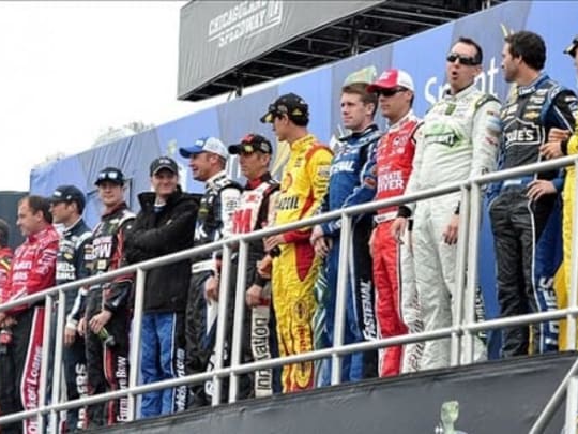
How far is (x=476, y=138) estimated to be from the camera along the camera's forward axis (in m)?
10.2

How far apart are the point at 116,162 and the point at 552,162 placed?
9147 millimetres

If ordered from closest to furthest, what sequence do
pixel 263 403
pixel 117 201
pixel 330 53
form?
pixel 263 403 → pixel 117 201 → pixel 330 53

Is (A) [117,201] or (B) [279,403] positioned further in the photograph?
(A) [117,201]

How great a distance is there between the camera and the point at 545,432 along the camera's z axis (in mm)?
8602

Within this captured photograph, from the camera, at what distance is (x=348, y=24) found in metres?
18.3

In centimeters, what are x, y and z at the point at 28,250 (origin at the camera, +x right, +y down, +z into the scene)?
(-187, 24, 1396)

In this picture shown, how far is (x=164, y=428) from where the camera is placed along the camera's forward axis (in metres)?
11.3

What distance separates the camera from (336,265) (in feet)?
35.1

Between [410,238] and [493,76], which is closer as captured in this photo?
[410,238]

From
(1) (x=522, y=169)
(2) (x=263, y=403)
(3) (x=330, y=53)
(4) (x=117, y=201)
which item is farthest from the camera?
(3) (x=330, y=53)

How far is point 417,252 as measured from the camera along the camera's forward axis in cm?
1003

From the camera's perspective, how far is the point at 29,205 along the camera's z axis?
1401cm

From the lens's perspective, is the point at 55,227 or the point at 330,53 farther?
the point at 330,53

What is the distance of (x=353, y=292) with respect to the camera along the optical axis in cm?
1059

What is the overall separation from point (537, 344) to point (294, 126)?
2570 millimetres

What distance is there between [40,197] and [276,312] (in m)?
3.66

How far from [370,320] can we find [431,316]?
2.24ft

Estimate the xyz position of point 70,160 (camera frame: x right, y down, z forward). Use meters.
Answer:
(-2.10, -0.54, 18.66)

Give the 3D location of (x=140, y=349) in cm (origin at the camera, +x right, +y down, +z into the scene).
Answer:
(-91, 81, 1190)

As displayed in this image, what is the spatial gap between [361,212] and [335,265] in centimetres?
80

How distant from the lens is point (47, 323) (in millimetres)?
12632

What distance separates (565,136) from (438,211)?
0.78 meters
